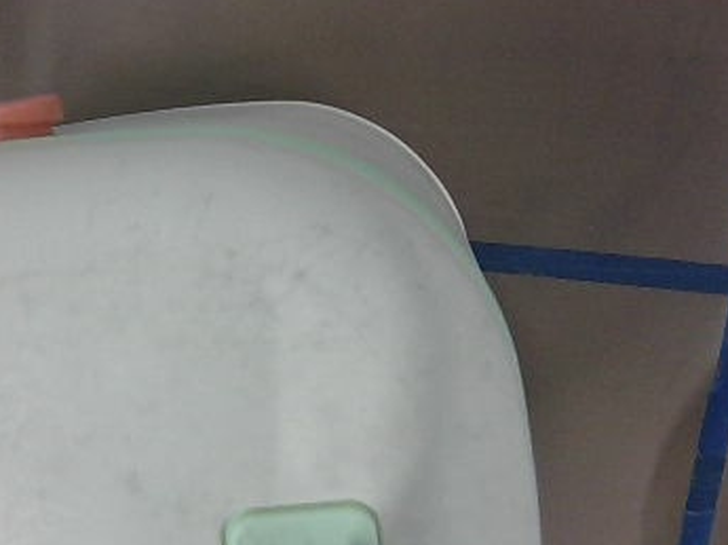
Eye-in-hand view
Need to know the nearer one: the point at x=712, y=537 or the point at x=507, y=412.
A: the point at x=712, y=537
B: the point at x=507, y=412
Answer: B: the point at x=507, y=412
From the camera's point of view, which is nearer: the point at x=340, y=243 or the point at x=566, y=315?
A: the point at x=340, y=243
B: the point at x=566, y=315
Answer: A: the point at x=340, y=243
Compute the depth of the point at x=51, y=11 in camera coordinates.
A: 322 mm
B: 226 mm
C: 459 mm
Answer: A: 322 mm
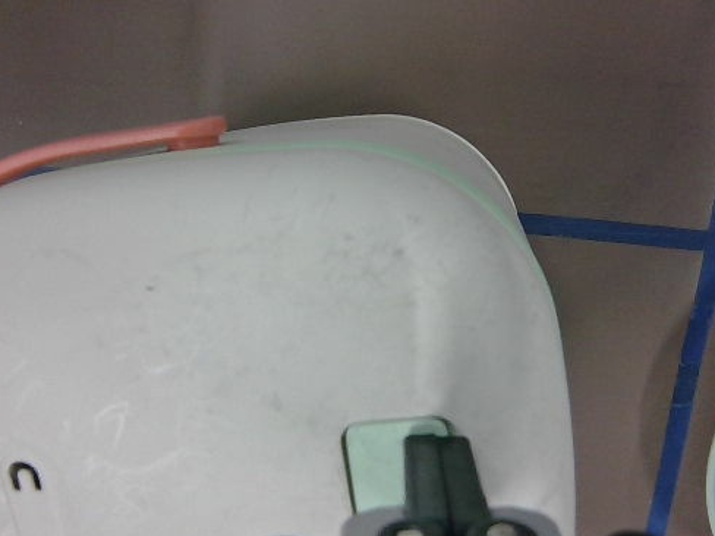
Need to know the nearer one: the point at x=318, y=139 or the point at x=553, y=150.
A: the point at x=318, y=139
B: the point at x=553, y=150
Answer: A: the point at x=318, y=139
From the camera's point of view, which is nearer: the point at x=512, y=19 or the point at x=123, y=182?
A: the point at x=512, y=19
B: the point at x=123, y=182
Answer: B: the point at x=123, y=182
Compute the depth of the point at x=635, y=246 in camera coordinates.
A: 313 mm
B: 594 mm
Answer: A: 313 mm
